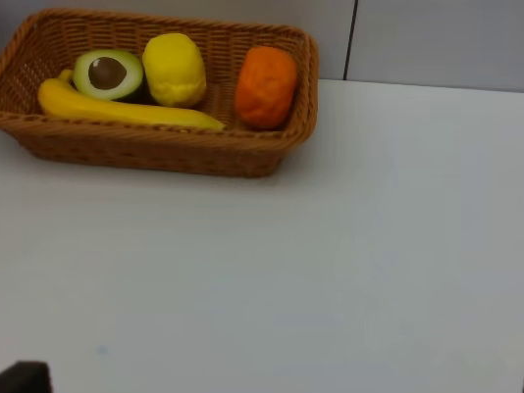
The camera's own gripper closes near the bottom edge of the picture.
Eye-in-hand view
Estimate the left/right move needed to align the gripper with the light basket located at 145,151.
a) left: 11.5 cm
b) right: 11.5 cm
a
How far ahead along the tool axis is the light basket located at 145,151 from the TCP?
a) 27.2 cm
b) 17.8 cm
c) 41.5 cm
c
